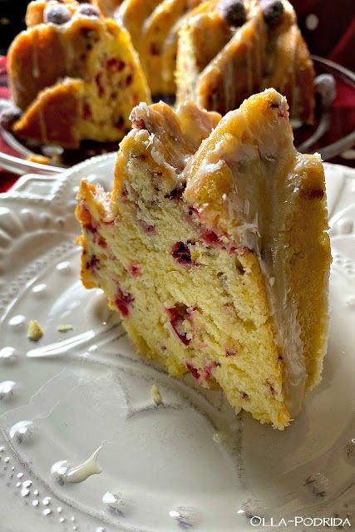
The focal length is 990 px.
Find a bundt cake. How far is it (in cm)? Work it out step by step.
Pixel: (216, 251)
Opposite edges: (164, 104), (278, 428)
Size in the image = sqrt((278 - 164)^2 + (428 - 104)^2) = 343 px
Physical size: about 9.5 cm
Distance = focal length * physical size / size in the image = 990 * 9.5 / 343 = 27.4 cm
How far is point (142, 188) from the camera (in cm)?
27.6
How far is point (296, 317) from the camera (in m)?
0.274
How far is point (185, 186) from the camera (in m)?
0.266
